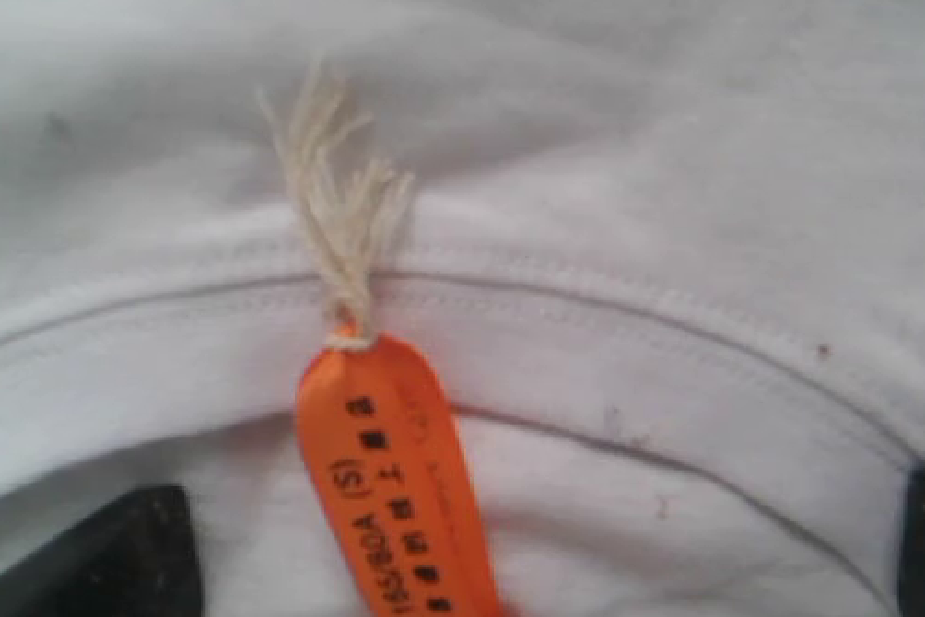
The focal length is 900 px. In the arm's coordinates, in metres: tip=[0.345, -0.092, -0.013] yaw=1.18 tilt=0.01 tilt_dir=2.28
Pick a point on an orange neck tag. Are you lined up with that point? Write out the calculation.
Orange neck tag: at (402, 492)
Where the gripper would land: (549, 536)
Gap right in the picture: about -0.018 m
Gap up in the picture: about 0.012 m
Picture right, in the arm's axes = (cos(yaw), sin(yaw)) = (cos(1.18), sin(1.18)) = (0.381, 0.925)
Picture up, in the arm's axes = (-sin(yaw), cos(yaw)) = (-0.925, 0.381)
Move = gap right * picture right + gap up * picture up = -0.018 * (0.381, 0.925) + 0.012 * (-0.925, 0.381) = (-0.018, -0.012) m
New position = tip + move = (0.345, -0.092) + (-0.018, -0.012) = (0.327, -0.104) m
Length of the move = sqrt((-0.018)^2 + (-0.012)^2) = 0.022 m
Lined up (within 0.02 m)? 0.022 >= 0.02, so no
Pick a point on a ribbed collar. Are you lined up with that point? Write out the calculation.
Ribbed collar: at (688, 365)
Where the gripper would land: (549, 536)
Gap right in the picture: about 0.017 m
Gap up in the picture: about 0.024 m
Picture right, in the arm's axes = (cos(yaw), sin(yaw)) = (cos(1.18), sin(1.18)) = (0.381, 0.925)
Picture up, in the arm's axes = (-sin(yaw), cos(yaw)) = (-0.925, 0.381)
Move = gap right * picture right + gap up * picture up = 0.017 * (0.381, 0.925) + 0.024 * (-0.925, 0.381) = (-0.016, 0.025) m
New position = tip + move = (0.345, -0.092) + (-0.016, 0.025) = (0.329, -0.067) m
Length of the move = sqrt((-0.016)^2 + 0.025^2) = 0.030 m
Lined up (within 0.02 m)? 0.030 >= 0.02, so no
